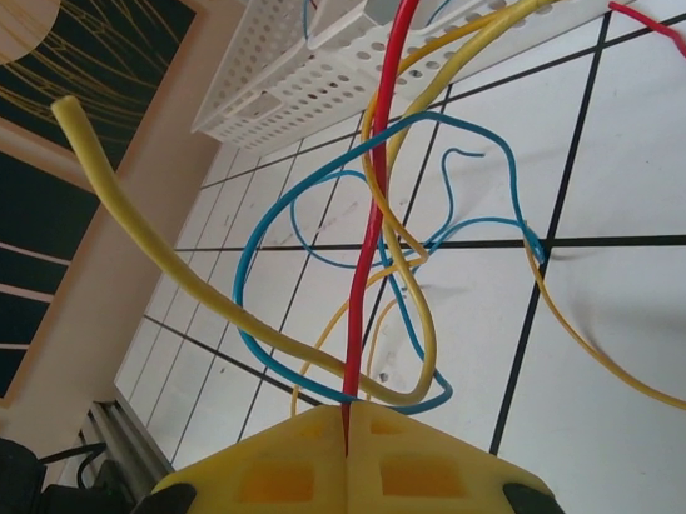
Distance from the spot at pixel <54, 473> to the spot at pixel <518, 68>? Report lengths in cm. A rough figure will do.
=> 77
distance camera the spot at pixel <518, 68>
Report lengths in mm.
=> 268
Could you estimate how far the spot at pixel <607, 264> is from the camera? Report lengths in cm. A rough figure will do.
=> 18
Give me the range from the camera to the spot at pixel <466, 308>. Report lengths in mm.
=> 228
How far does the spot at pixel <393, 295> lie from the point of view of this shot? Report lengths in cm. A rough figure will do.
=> 27
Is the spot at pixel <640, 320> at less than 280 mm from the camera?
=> yes
